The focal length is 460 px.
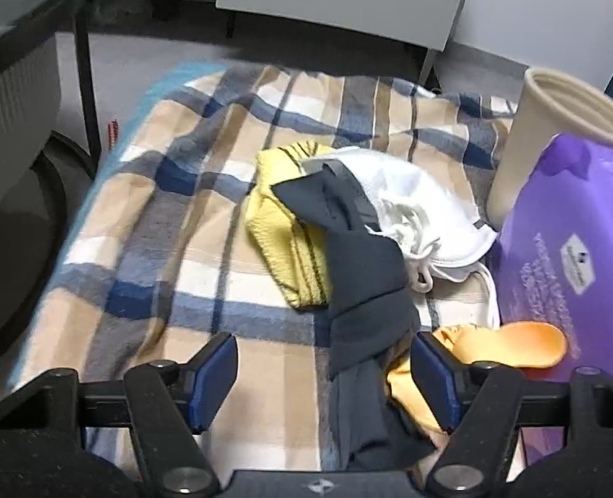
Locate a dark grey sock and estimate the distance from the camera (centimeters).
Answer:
(363,283), 16.2 centimeters

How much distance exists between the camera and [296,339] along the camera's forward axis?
0.182 meters

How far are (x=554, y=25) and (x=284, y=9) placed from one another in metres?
0.838

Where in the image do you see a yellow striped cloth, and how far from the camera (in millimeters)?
(282, 240), 193 millimeters

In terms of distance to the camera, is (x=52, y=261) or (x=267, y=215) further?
(x=52, y=261)

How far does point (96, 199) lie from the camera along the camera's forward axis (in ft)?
0.690

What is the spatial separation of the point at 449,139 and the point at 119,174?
0.200 m

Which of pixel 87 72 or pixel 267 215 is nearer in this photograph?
pixel 267 215

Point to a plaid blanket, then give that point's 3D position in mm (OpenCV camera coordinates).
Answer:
(178,247), at (-56, -1, 198)

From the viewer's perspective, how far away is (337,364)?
6.64 inches

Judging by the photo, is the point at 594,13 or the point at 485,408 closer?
the point at 485,408

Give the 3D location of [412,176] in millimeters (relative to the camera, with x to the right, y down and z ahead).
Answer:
(44, -30, 188)

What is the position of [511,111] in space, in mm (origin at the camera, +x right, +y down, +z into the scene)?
(170, -115, 349)

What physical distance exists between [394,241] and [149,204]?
4.66 inches

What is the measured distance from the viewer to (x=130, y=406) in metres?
0.083

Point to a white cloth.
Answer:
[406, 198]

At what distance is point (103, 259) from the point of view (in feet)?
0.599

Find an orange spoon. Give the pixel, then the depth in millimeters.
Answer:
(530, 342), 151 millimeters

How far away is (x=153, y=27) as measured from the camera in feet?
3.666

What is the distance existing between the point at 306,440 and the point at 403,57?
1234 mm

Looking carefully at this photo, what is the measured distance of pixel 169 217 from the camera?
0.212m

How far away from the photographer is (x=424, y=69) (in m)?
1.024
